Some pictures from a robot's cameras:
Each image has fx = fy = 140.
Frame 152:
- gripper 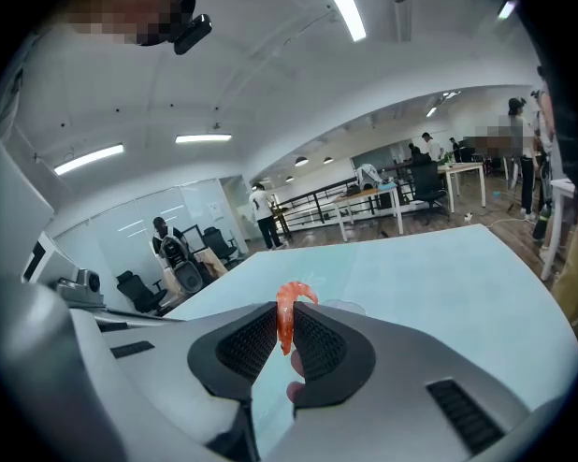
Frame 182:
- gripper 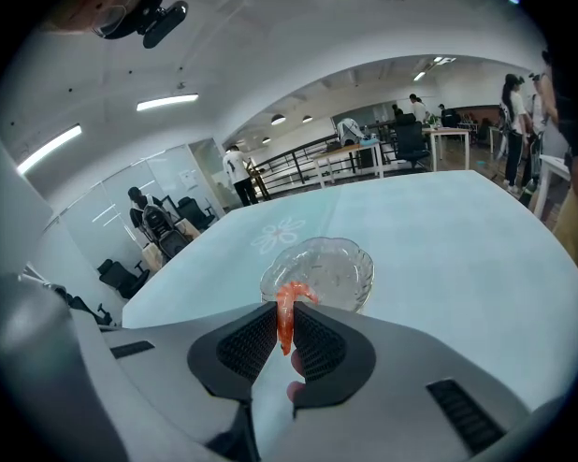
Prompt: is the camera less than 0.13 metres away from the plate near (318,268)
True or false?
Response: False

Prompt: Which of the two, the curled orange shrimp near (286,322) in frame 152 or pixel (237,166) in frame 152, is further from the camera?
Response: Pixel (237,166) in frame 152

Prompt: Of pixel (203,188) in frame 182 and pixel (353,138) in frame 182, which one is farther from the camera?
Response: Pixel (203,188) in frame 182

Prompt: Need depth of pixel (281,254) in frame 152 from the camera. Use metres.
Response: 0.77 metres

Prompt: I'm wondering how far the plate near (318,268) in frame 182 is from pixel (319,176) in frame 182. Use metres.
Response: 2.07 metres

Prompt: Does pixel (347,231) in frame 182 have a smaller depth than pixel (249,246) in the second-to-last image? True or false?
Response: True

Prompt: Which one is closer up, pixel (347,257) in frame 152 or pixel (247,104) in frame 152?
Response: Pixel (347,257) in frame 152

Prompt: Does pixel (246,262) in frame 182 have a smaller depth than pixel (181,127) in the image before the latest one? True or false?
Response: True

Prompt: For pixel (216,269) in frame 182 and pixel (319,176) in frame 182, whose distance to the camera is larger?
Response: Pixel (319,176) in frame 182

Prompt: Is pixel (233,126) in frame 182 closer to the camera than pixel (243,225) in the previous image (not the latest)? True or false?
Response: True

